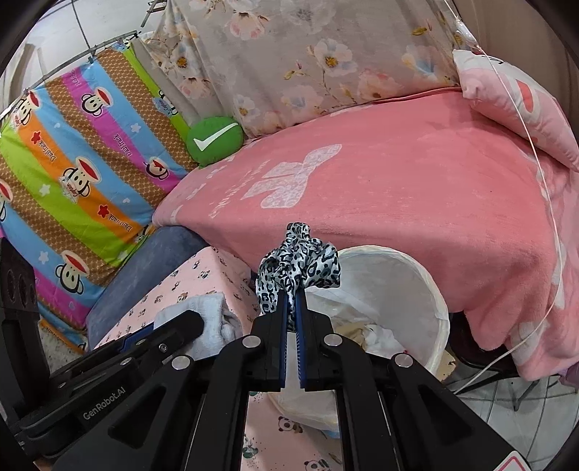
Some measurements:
**Question:** If you stretched a string from the spot at <322, 91> straight to the spot at <437, 223>, how long would it be? In centimetres, please.
**Answer:** Approx. 80.5 cm

**Question:** If you stretched a string from the spot at <426, 271> straight to the spot at <436, 307>, how long would it be? In centimetres, please.
**Answer:** Approx. 4.8 cm

**Question:** If you stretched a string from the spot at <473, 310> straight to the spot at <149, 135>, how long would it be? In centimetres, please.
**Answer:** Approx. 146.2 cm

**Question:** What is the range offset of the spot at <315, 191> behind the spot at <437, 223>? In centimetres, please.
**Answer:** Approx. 19.1 cm

**Question:** How far does the spot at <436, 307> lie from the point of view of this shot? In centimetres, please.
**Answer:** Approx. 20.0 cm

**Question:** Pick the nearer of the spot at <149, 135> and the spot at <322, 91>.
**Answer:** The spot at <322, 91>

